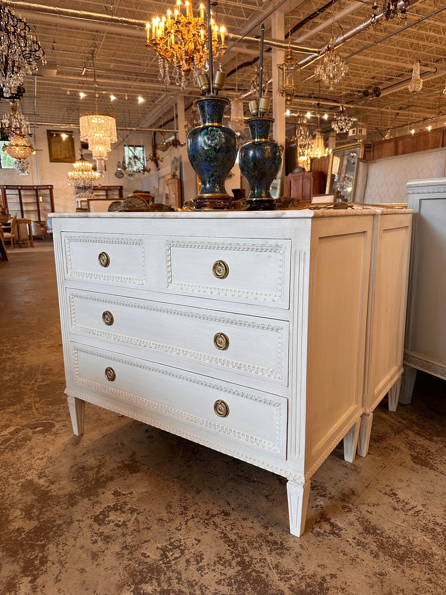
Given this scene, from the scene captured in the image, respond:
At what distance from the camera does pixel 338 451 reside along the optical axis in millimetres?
1817

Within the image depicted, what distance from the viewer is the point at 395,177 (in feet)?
8.64

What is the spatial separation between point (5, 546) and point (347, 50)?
11710 mm

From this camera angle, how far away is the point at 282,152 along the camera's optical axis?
167 centimetres

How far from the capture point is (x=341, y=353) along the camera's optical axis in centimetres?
142

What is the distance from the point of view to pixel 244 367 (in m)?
1.30

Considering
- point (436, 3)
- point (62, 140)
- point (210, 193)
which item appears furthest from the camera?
point (62, 140)

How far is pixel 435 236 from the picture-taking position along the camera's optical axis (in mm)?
1945

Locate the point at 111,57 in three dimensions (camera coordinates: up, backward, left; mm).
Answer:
(6331, -10500, 2951)

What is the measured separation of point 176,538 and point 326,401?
26.7 inches

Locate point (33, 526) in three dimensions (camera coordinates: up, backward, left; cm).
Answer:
(-81, -140, 67)

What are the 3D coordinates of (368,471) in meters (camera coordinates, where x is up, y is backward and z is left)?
(-0.72, -1.65, -0.61)

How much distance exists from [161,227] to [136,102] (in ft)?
51.1

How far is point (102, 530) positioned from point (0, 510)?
17.2 inches

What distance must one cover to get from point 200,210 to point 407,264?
1194 mm

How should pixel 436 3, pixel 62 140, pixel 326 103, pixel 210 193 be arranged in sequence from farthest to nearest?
pixel 62 140 > pixel 326 103 > pixel 436 3 > pixel 210 193

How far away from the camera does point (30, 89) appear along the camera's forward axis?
43.0 ft

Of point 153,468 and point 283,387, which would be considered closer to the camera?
point 283,387

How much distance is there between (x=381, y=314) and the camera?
5.65 ft

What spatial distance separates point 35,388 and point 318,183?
8796mm

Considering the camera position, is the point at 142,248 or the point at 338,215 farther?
the point at 142,248

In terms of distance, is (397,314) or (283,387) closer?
(283,387)

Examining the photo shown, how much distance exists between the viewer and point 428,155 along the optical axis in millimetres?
2443
